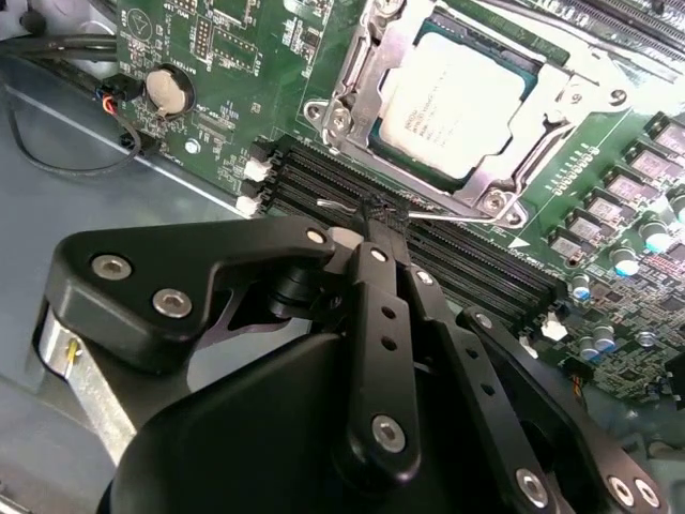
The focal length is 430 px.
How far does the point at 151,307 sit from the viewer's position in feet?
0.23

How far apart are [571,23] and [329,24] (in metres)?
0.08

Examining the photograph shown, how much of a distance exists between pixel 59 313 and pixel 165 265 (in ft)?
0.06

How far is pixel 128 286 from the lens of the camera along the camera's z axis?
0.231 feet

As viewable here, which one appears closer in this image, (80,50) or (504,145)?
(504,145)

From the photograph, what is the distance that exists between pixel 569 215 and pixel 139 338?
16.0cm

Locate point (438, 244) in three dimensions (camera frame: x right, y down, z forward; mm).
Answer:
(45, -5, 194)

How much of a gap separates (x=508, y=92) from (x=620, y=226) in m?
0.07

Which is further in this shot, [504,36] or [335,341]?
[504,36]

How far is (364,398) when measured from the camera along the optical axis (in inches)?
2.66

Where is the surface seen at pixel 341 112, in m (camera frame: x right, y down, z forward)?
(0.001, -0.055, 0.166)

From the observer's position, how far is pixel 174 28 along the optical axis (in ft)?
0.58

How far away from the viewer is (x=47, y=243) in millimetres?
168

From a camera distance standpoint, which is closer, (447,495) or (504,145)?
(447,495)

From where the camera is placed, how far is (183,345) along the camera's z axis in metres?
0.07

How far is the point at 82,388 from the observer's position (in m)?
0.07

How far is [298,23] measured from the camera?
0.16 metres

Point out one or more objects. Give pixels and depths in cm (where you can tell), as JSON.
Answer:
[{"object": "coin battery", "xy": [169, 92], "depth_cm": 18.8}, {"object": "thin wire locking lever", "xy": [434, 216]}, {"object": "cpu cover", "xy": [358, 76], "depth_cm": 15.7}]
